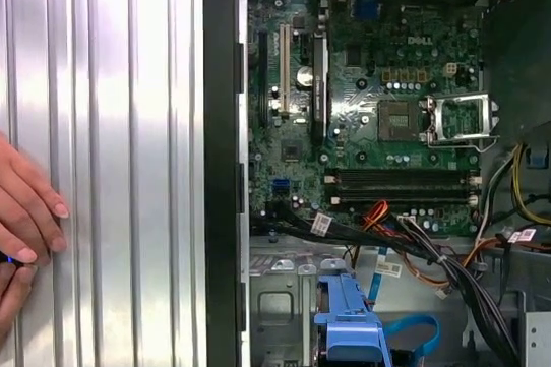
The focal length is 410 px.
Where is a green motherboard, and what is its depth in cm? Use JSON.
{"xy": [399, 57], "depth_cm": 41.2}
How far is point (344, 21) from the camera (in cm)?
40.9
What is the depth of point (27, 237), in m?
0.377
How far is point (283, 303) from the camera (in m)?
0.424
